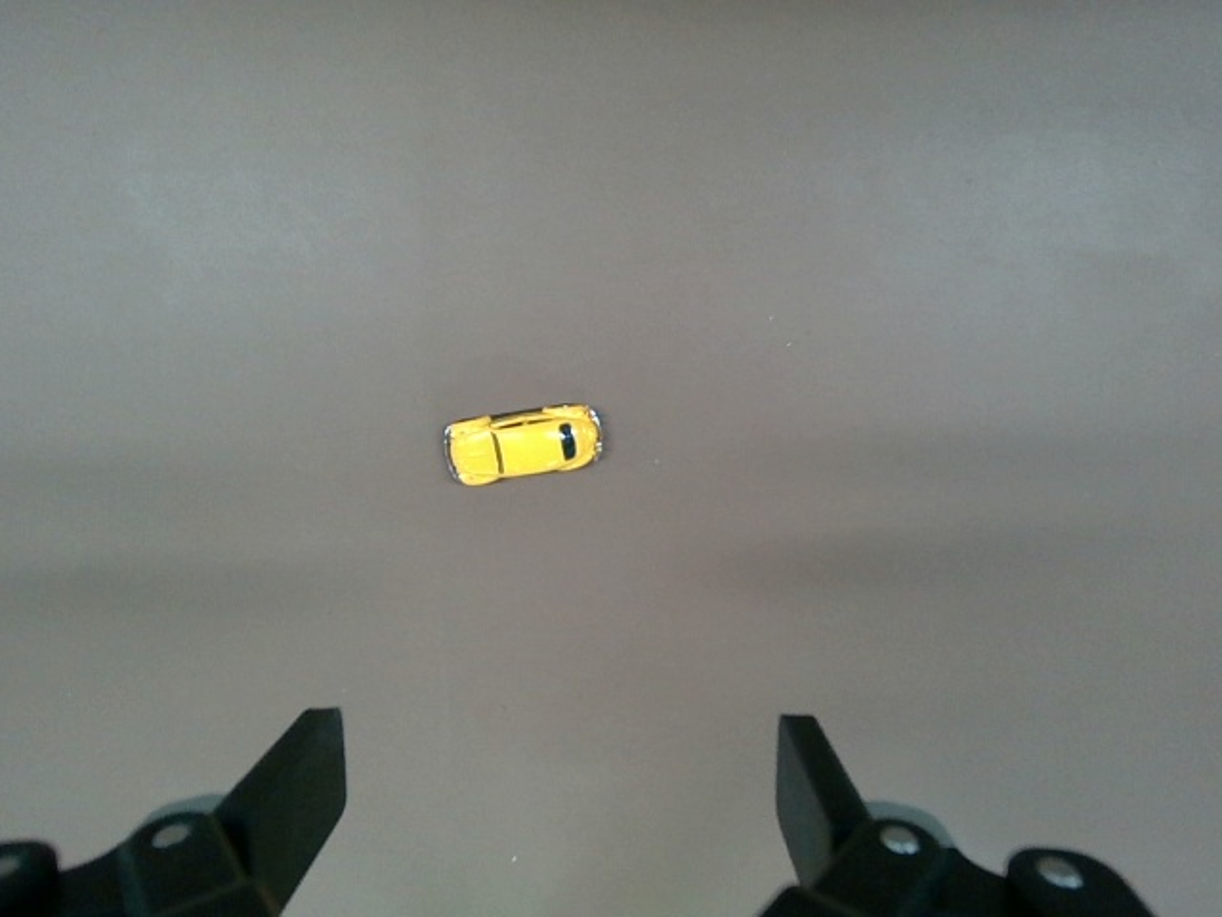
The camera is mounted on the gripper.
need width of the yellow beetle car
My estimate is 0.044 m.
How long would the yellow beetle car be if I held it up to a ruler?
close to 0.109 m
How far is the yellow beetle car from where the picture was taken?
Looks like 0.514 m.
